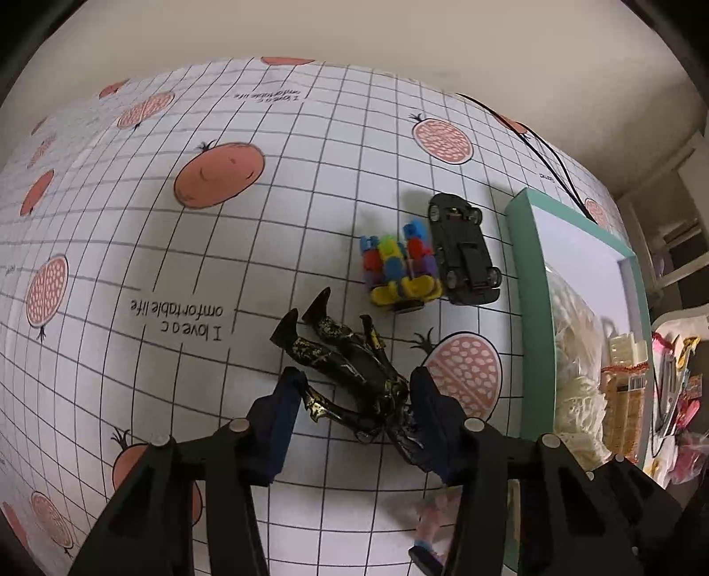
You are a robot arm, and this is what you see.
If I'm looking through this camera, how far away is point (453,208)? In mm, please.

The depth is 155 millimeters.

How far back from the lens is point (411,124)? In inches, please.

The depth is 8.2 inches.

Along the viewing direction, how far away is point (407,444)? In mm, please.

About 109 millimeters from the camera.

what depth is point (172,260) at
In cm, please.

Approximately 13.9 centimeters.

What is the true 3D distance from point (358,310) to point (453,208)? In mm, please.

That's roughly 87 millimeters.

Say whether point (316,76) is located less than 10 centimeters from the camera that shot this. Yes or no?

No

